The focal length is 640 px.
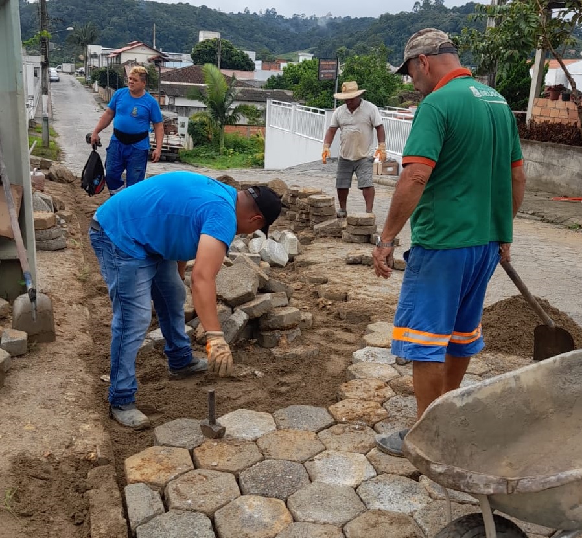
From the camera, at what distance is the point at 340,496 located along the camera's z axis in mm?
2881

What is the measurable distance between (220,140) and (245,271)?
3095 centimetres

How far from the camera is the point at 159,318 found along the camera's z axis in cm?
404

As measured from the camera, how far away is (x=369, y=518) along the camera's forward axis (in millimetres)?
2711

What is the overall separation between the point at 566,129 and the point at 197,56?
213ft

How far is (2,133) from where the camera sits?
4895 mm

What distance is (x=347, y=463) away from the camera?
314 cm

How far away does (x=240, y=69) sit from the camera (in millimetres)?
75500

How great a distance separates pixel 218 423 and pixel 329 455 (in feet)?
2.04

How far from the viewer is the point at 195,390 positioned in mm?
4047

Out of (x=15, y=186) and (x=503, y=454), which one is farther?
(x=15, y=186)

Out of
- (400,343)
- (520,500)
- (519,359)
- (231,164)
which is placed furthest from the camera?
(231,164)

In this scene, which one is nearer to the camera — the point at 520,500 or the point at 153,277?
the point at 520,500

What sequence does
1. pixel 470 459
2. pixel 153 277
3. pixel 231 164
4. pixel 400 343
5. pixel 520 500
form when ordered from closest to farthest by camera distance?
pixel 520 500 → pixel 470 459 → pixel 400 343 → pixel 153 277 → pixel 231 164

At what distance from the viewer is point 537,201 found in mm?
11078

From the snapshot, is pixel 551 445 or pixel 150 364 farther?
pixel 150 364

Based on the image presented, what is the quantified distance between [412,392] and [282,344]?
45.5 inches

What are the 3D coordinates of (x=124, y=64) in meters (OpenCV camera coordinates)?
(-18.93, -23.23, 72.56)

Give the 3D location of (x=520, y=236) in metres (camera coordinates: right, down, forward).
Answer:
(3.14, -0.44, 8.75)

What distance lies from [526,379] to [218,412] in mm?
1826

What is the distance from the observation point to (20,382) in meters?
3.80

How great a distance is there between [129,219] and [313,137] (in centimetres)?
1755

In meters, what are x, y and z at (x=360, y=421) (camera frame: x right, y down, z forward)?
(0.38, 0.85, 3.55)
